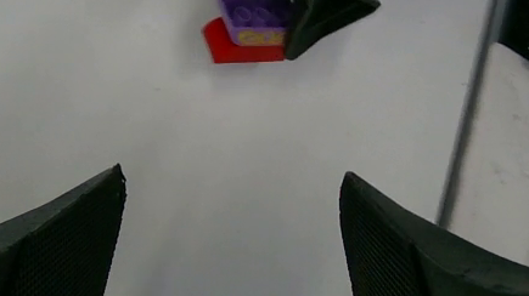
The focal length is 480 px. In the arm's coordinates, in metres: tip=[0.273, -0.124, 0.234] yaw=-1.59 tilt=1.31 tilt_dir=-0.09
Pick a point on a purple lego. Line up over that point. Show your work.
Purple lego: pixel (255, 21)
Spot straight below the gripper: (158, 268)
Gap right in the image: about 0.042 m
Gap up in the image: about 0.153 m
Image right, in the arm's axes = (cos(yaw), sin(yaw)) = (cos(-1.59), sin(-1.59)) = (-0.019, -1.000)
Image up, in the arm's axes = (-sin(yaw), cos(yaw)) = (1.000, -0.019)
Move = gap right * image right + gap up * image up = 0.042 * (-0.019, -1.000) + 0.153 * (1.000, -0.019) = (0.152, -0.045) m
Goal = tip + move = (0.273, -0.124) + (0.152, -0.045) = (0.425, -0.169) m
Length of the move = sqrt(0.152^2 + (-0.045)^2) = 0.159 m
Already lined up (within 0.02 m)? 0.159 >= 0.02, so no
